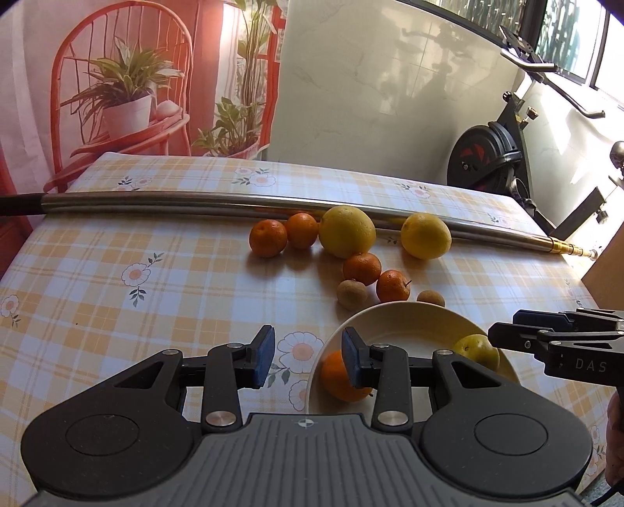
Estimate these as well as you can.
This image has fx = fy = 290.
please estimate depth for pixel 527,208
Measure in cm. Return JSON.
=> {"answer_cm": 71.8}
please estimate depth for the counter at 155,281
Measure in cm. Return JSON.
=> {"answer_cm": 25.3}
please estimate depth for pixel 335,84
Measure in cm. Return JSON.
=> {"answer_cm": 115.6}
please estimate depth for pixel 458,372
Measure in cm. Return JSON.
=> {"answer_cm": 8.1}
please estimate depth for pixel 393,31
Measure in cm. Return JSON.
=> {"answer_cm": 98.1}
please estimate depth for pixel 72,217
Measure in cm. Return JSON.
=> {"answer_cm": 29.3}
